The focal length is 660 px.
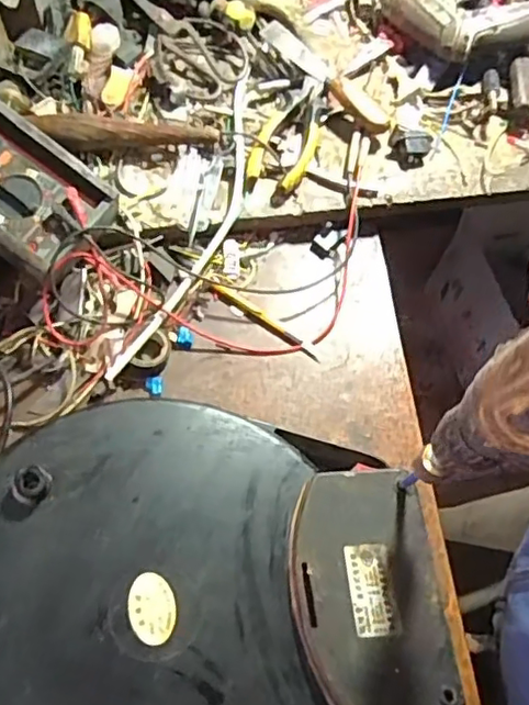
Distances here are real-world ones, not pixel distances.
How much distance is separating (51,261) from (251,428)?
0.244 meters

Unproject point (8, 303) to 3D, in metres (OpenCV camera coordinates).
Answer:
(-0.252, -0.048, 0.627)

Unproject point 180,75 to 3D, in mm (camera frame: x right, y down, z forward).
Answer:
(-94, -305, 736)

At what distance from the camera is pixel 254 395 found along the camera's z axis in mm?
605

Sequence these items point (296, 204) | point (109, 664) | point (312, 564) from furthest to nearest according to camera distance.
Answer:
1. point (296, 204)
2. point (312, 564)
3. point (109, 664)

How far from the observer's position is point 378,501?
0.465m

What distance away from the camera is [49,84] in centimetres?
70.7

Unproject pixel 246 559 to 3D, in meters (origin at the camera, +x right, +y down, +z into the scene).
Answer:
(-0.013, 0.142, 0.442)

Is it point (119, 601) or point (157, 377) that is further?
point (157, 377)

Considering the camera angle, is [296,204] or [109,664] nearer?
[109,664]

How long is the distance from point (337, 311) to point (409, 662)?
0.333 m

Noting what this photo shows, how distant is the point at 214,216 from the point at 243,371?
0.160m

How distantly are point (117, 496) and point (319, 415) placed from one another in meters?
0.221

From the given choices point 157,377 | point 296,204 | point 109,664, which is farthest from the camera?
point 296,204

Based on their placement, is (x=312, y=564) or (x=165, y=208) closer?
(x=312, y=564)

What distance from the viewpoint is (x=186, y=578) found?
42.9 centimetres

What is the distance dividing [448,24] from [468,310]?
81.0 centimetres

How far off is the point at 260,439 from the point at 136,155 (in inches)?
13.92

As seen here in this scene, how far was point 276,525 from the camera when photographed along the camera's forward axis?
0.459 metres

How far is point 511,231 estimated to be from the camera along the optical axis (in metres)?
1.498

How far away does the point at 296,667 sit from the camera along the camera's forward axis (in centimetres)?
42.4

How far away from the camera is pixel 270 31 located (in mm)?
711

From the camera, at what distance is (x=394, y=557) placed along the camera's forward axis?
454 millimetres
